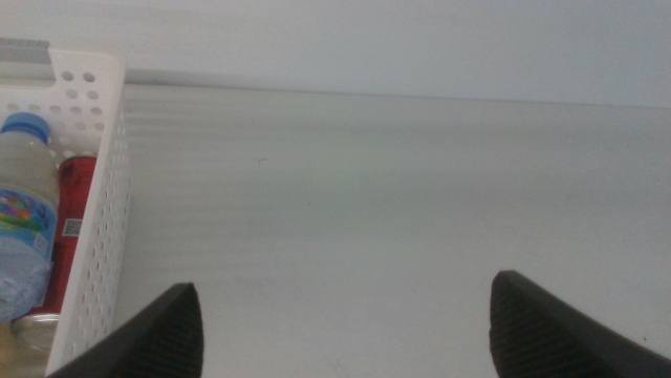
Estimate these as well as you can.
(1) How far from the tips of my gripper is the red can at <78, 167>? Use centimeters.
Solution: The fingertips are 36.1 cm from the red can at <78, 167>.
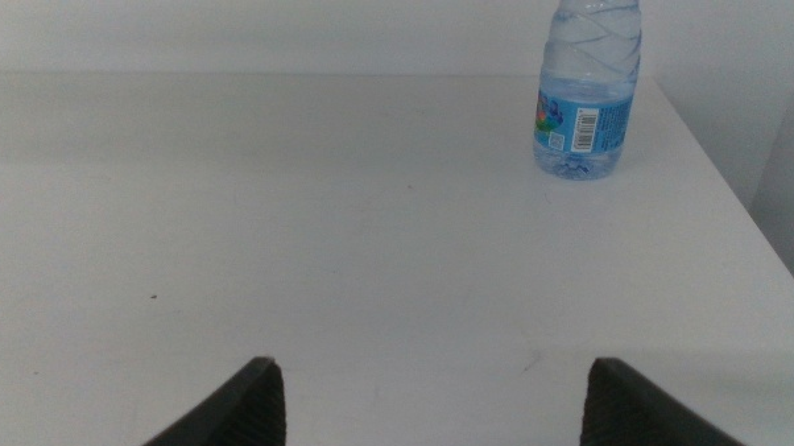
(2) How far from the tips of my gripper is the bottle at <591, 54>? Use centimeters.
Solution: The fingertips are 33.1 cm from the bottle at <591, 54>.
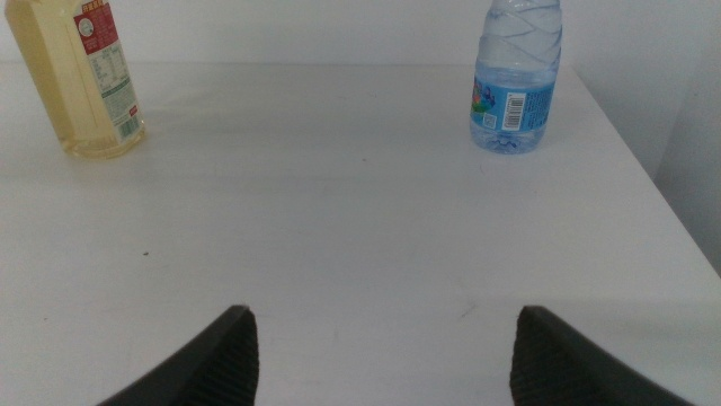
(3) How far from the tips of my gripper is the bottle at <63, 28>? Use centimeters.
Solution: The fingertips are 37.7 cm from the bottle at <63, 28>.
